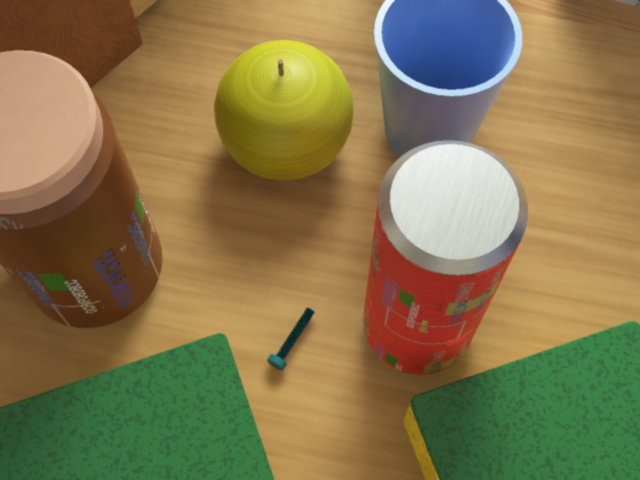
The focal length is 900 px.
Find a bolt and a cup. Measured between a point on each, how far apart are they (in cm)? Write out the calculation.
Bolt: pixel (290, 341), depth: about 42.5 cm
Cup: pixel (445, 61), depth: about 46.2 cm
Difference across the image: about 16.1 cm
Depth difference = 46.2 - 42.5 = 3.7 cm
Distance = sqrt(difference across the image^2 + depth difference^2) = sqrt(16.1^2 + 3.7^2) = 16.5 cm
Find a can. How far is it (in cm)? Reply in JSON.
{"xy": [439, 252], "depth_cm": 30.5}
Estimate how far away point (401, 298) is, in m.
0.343
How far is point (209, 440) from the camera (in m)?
0.376
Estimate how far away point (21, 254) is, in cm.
34.8
